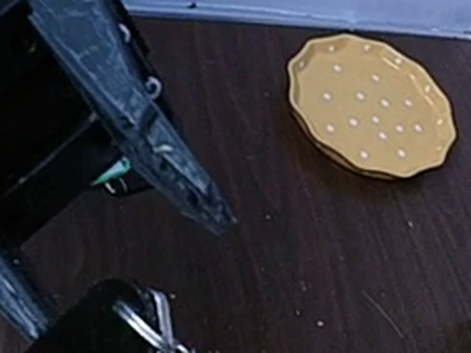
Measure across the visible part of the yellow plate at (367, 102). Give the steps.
True size ≈ 19.3 cm
Edge pixels: (293, 60), (445, 155)
Apparent size = √((445 - 293)² + (155 - 60)²) = 179 px
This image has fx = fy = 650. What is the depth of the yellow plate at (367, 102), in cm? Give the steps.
Distance = focal length · true size / apparent size = 650 · 19.3 / 179 = 70.1 cm
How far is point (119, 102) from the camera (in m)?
0.150
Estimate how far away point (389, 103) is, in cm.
68.8
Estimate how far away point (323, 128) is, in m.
0.641
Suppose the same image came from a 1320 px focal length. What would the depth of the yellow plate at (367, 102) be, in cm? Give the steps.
Distance = focal length · true size / apparent size = 1320 · 19.3 / 179 = 142.3 cm
